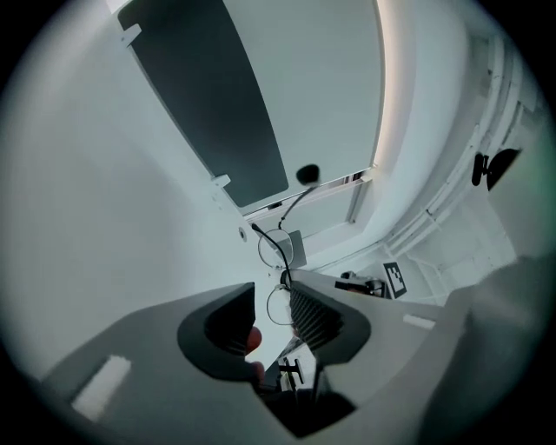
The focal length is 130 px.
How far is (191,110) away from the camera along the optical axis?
0.24m

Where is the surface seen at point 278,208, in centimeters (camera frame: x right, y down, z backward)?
(-0.1, -10.2, -108.3)

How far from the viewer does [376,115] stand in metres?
0.58

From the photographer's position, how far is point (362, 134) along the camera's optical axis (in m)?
0.68

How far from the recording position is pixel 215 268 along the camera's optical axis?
0.923ft

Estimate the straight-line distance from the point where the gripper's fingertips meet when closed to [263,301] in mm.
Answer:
449

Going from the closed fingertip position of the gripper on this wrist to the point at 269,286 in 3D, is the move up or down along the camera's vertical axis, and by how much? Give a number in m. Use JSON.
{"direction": "down", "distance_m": 0.276}

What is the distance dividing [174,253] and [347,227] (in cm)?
174.5

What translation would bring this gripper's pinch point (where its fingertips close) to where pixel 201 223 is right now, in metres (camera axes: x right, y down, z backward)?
(-0.195, -0.045, -0.178)

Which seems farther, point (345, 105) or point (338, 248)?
point (338, 248)

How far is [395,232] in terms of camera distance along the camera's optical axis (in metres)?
2.07

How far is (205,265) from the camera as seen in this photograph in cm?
25.2

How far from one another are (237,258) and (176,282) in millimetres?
242

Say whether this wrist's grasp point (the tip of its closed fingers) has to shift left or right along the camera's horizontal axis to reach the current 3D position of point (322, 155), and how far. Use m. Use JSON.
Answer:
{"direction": "right", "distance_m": 0.263}

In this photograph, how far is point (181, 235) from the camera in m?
0.21

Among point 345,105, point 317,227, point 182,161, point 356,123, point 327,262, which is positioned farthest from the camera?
point 327,262

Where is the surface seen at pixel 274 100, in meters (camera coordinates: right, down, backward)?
(-0.015, -0.511, -0.441)

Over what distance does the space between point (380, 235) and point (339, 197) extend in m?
1.56

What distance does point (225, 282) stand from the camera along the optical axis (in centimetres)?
29.4

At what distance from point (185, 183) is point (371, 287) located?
1.335ft

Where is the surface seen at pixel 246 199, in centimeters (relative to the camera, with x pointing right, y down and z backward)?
(-13.1, -8.5, -52.0)

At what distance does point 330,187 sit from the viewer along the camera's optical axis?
3.721 ft

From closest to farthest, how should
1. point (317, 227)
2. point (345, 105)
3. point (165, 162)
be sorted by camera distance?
point (165, 162) < point (345, 105) < point (317, 227)

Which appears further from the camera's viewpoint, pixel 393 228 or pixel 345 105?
pixel 393 228

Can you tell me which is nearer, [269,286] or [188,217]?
[188,217]

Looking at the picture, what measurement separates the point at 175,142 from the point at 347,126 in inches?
32.88

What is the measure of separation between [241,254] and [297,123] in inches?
25.44
